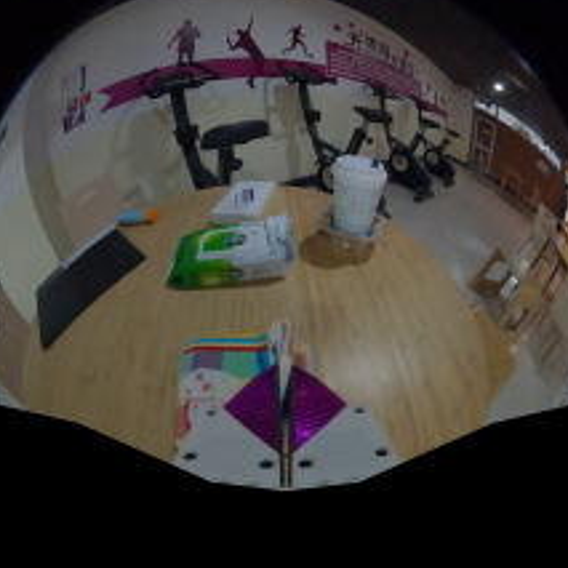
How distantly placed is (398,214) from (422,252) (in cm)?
211.8

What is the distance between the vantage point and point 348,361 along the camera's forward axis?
0.262 metres

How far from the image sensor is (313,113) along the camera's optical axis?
158.8 cm

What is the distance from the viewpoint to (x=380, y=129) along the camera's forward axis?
2.672 metres

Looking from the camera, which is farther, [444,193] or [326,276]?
[444,193]

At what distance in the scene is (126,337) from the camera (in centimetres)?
28.4

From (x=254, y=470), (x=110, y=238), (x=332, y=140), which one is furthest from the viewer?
(x=332, y=140)

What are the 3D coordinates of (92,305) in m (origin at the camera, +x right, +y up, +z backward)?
(-0.363, -0.043, -0.325)

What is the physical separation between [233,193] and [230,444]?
54.4 cm

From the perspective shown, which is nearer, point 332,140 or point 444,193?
point 332,140

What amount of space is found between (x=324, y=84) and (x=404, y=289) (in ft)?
6.822

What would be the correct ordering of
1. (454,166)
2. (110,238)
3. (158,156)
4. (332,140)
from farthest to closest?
(454,166) → (332,140) → (158,156) → (110,238)

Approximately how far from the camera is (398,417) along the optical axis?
0.674ft

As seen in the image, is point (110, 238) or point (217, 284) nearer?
point (217, 284)

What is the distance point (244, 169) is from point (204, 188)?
961 millimetres

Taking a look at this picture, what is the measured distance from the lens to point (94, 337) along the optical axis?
27.9 cm

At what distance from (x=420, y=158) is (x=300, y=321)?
15.403 feet

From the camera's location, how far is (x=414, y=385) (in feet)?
0.755

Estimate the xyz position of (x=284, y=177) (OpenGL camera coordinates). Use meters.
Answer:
(-0.001, 1.151, -2.342)

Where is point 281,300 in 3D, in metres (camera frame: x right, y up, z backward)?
(-0.004, -0.023, -0.333)

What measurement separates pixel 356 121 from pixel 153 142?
7.932 ft

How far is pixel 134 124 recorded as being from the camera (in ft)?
3.766

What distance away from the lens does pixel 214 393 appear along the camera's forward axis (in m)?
0.222
